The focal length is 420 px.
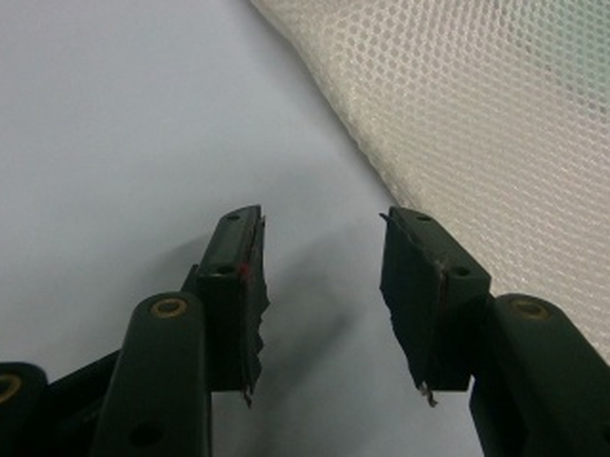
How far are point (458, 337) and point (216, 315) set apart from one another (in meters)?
0.044

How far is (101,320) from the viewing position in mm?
112

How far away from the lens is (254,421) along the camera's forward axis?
10.9 centimetres

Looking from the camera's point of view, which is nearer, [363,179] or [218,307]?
[218,307]

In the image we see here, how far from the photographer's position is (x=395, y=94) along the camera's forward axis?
14.7 centimetres

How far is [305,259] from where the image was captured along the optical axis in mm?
127

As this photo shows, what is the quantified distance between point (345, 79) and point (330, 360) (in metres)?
0.093

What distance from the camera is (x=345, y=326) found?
0.121m

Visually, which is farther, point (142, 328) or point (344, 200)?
point (344, 200)

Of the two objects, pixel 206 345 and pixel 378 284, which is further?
pixel 378 284

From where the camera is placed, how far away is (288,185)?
5.33 inches

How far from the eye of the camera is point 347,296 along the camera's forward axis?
0.124 metres

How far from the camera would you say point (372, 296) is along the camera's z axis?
0.125 meters

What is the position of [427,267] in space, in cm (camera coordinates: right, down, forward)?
(2.3, 0.7, 7.9)

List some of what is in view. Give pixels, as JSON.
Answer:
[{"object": "mesh", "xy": [528, 122]}]

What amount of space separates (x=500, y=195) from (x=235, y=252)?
3.98 inches

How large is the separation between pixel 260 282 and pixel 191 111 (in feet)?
0.251

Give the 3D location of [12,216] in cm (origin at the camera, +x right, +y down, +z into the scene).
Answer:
(-8.8, -0.4, 11.9)
